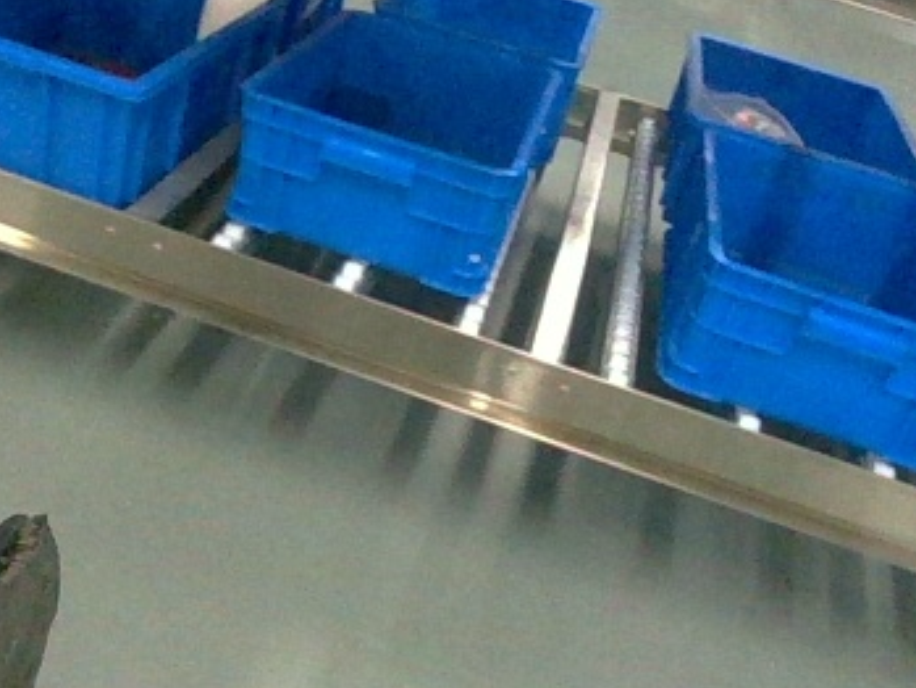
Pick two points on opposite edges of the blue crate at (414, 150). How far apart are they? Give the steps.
Actual size: about 32.3 cm
Edges: (245, 92), (523, 187)
Apparent size = sqrt((523 - 245)^2 + (187 - 92)^2) = 294 px
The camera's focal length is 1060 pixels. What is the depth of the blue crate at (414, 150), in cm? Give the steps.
Depth = focal length * actual size / apparent size = 1060 * 32.3 / 294 = 116.5 cm
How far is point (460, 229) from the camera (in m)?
1.162
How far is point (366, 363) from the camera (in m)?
1.158
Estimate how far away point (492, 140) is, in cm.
154.3
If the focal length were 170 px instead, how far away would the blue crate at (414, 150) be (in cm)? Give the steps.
Depth = focal length * actual size / apparent size = 170 * 32.3 / 294 = 18.7 cm
